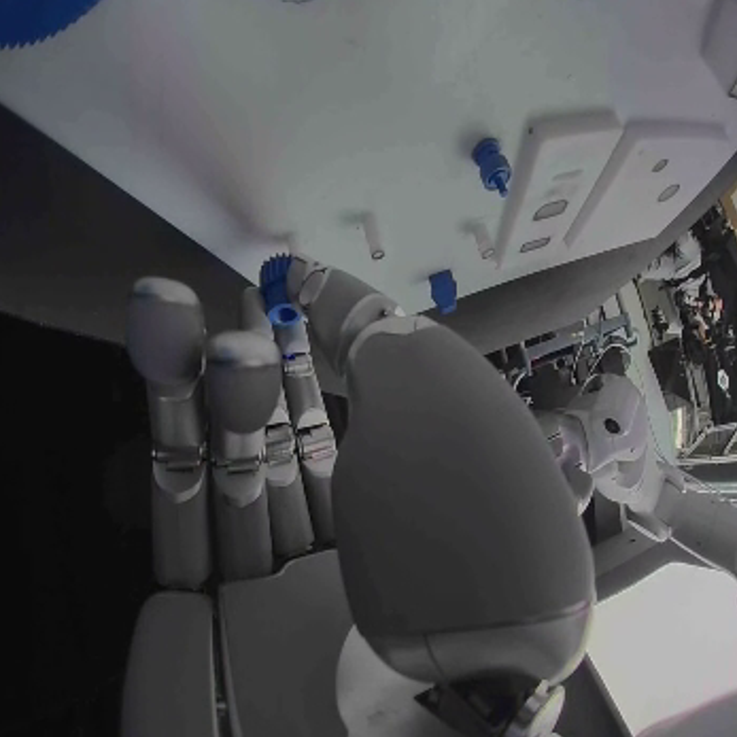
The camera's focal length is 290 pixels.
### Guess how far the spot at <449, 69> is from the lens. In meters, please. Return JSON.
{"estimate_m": 0.075}

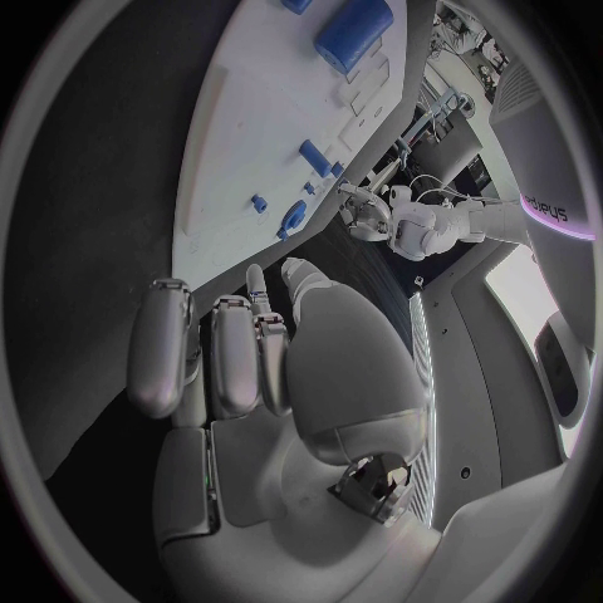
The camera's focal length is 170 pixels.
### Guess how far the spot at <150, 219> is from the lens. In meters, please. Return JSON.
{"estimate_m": 0.096}

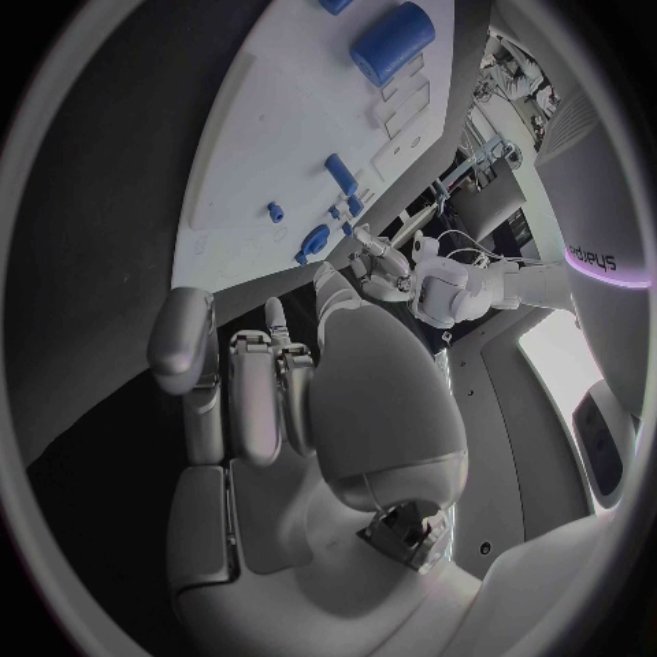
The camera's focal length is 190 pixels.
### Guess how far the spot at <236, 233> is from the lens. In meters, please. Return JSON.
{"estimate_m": 0.170}

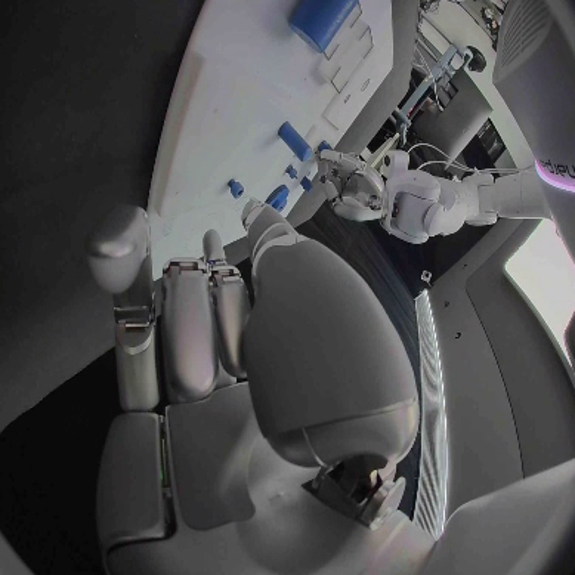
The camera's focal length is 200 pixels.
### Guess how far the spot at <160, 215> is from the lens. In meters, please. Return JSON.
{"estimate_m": 0.133}

